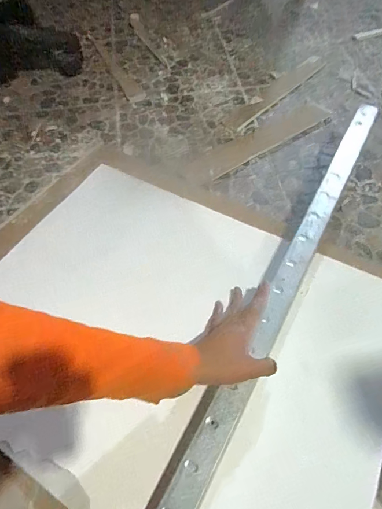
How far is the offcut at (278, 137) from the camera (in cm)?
80.4
